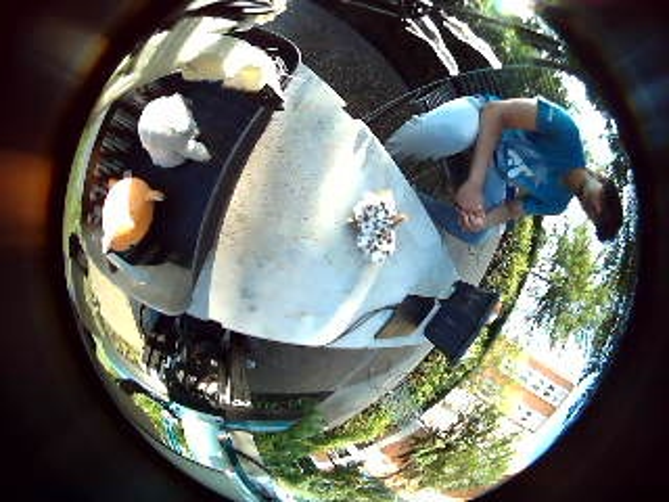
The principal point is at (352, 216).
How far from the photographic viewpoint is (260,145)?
0.23 m

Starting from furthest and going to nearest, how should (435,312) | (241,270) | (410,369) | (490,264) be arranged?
(490,264) → (410,369) → (435,312) → (241,270)

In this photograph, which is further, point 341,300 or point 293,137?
point 341,300

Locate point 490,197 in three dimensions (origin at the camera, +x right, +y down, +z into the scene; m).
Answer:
(0.629, -0.150, 0.539)

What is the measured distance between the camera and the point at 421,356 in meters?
2.73

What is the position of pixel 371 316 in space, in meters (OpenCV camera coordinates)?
(0.077, 0.301, 0.510)

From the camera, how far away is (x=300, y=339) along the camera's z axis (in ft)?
1.33

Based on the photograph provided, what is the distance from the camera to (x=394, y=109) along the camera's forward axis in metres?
0.87

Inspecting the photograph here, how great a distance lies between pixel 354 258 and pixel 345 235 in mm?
71

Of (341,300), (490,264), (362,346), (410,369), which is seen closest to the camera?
(341,300)

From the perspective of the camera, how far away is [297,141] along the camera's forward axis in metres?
0.26

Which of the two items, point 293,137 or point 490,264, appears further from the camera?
point 490,264

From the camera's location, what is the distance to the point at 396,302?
566 mm

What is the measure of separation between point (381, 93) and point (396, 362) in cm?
342.5

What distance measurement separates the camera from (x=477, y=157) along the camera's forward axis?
385 millimetres

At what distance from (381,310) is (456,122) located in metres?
0.63

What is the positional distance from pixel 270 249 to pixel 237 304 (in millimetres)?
161

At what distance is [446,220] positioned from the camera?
748 mm

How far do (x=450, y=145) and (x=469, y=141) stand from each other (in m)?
0.07

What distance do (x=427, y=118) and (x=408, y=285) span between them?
569mm

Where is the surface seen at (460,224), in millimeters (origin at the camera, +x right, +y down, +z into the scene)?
(437, -25, 534)

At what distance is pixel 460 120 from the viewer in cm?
30.3

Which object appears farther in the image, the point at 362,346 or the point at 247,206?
the point at 362,346
